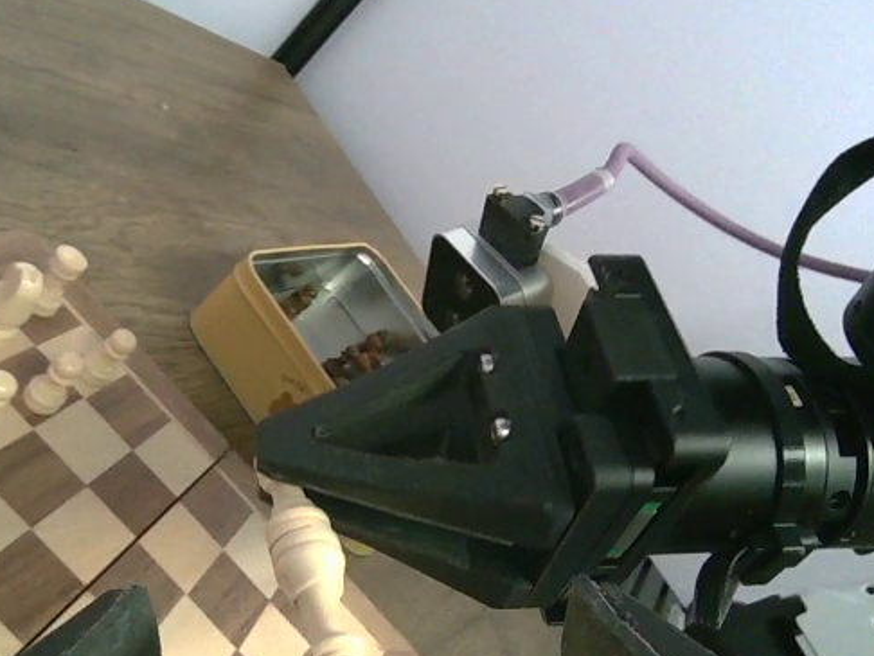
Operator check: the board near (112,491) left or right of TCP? The board near (112,491)? left.
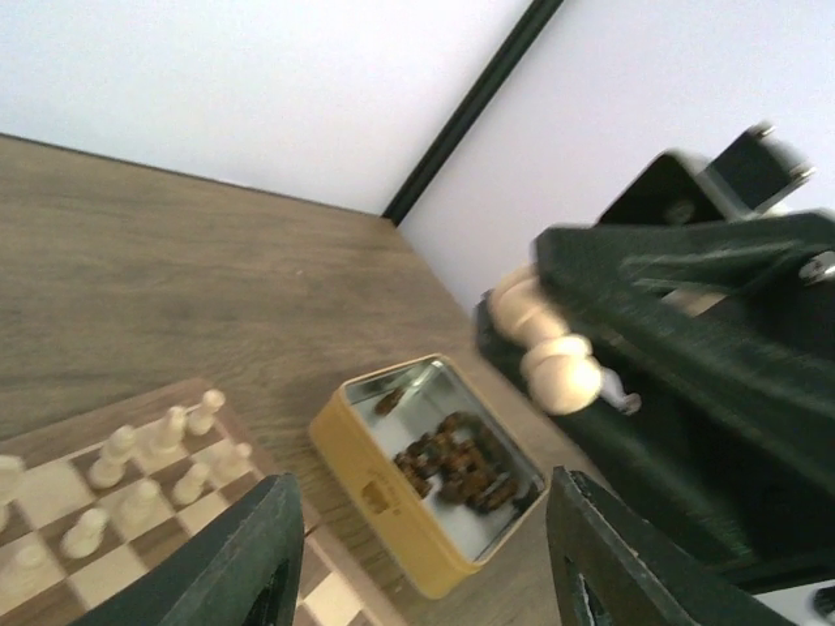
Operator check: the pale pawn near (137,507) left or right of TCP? The pale pawn near (137,507)? left.
